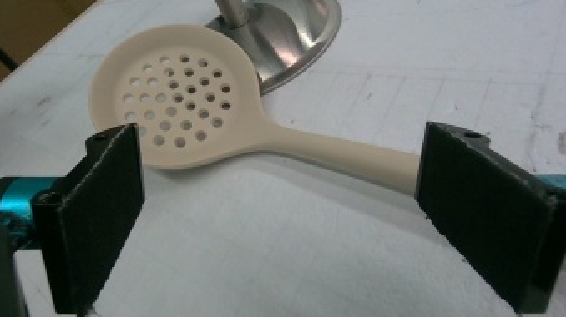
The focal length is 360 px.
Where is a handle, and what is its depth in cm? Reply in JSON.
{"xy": [386, 167], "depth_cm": 14.7}
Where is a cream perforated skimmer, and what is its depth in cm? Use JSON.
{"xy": [174, 84], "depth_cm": 23.4}
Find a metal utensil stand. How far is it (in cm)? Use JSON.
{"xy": [283, 25], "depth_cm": 25.7}
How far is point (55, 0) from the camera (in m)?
1.805
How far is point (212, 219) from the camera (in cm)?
18.1
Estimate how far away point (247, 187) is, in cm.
18.5
